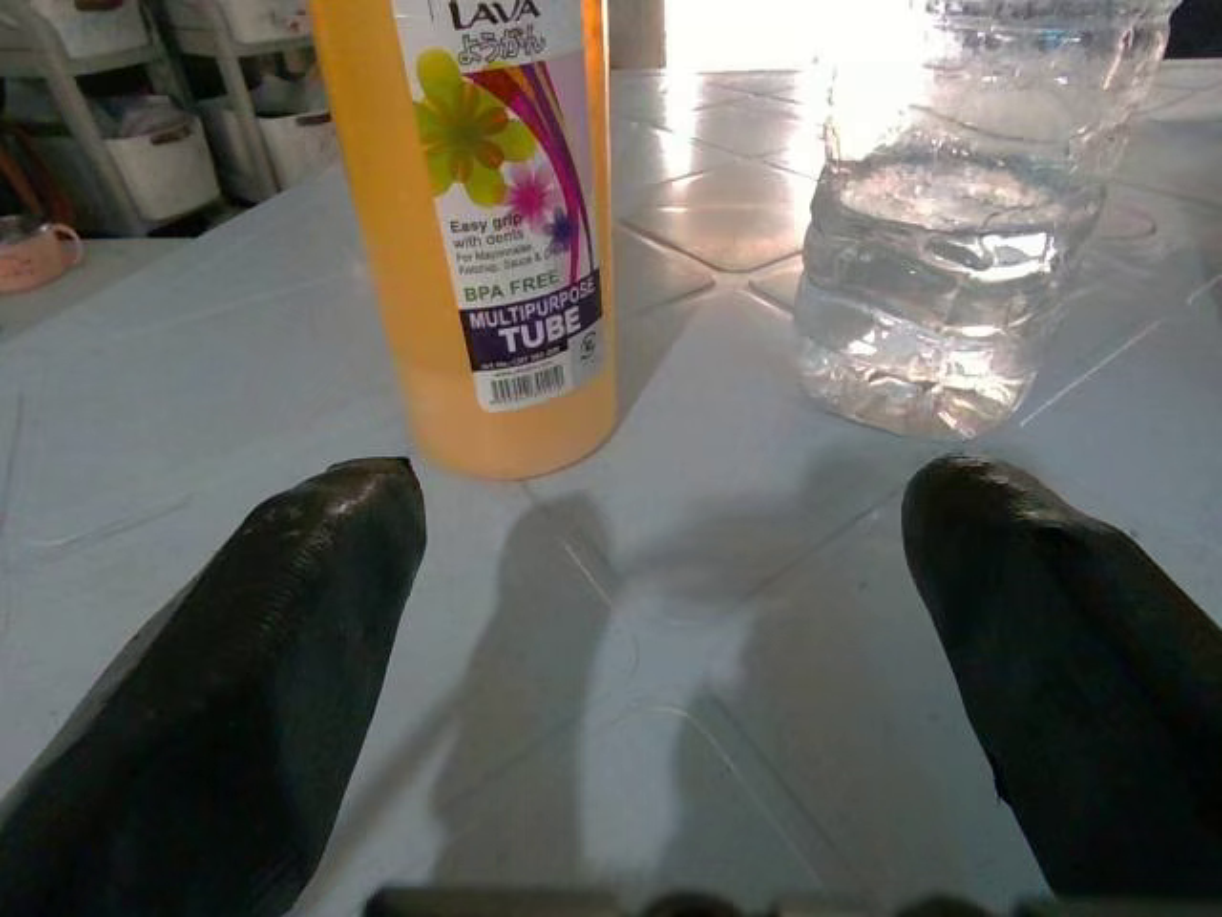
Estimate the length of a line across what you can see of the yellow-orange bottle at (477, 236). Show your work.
Real size ≈ 4.8 cm
Edge pixels: (365, 240), (609, 232)
Apparent size = √((609 − 365)² + (240 − 232)²) = 244 px
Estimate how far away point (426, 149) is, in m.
0.132
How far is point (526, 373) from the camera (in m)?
0.161
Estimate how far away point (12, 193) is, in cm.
120.1
